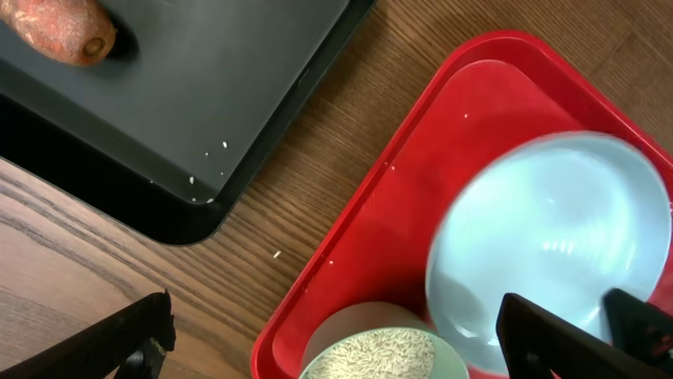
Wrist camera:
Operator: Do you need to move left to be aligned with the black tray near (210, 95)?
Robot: Yes.
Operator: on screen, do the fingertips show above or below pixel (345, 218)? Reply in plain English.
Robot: In the camera image, the fingertips are below pixel (345, 218).
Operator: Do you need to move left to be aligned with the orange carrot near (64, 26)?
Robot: Yes.
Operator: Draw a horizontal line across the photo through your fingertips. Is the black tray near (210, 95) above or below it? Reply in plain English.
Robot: The black tray near (210, 95) appears above the fingertips in the photo.
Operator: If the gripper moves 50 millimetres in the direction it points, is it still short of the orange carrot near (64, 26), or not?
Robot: Yes.
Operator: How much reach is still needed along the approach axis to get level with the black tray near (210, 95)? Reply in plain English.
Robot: In the pointing direction, the distance still to close between the jaws and the black tray near (210, 95) is 130 millimetres.
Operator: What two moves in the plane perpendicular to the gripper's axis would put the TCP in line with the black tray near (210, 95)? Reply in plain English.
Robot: The in-plane displacement from the gripper axis to the black tray near (210, 95) amounts to 72 millimetres left and 35 millimetres up.
